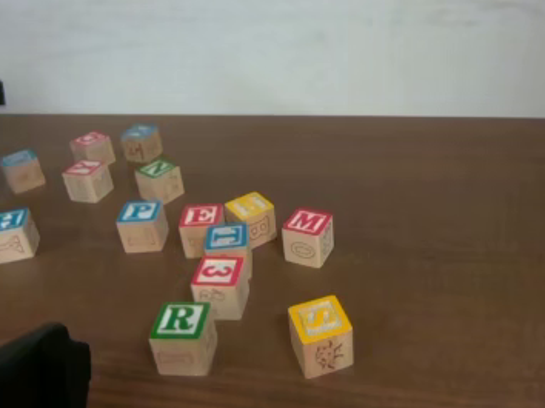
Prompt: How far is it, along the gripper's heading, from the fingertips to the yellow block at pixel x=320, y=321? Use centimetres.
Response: ~15.8 centimetres

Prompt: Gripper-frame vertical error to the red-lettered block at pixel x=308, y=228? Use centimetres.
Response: down by 12.3 centimetres

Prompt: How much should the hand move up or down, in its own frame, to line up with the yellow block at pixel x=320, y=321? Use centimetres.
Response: down by 13.0 centimetres

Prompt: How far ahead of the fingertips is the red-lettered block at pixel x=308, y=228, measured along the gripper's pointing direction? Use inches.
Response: ~9.9 inches

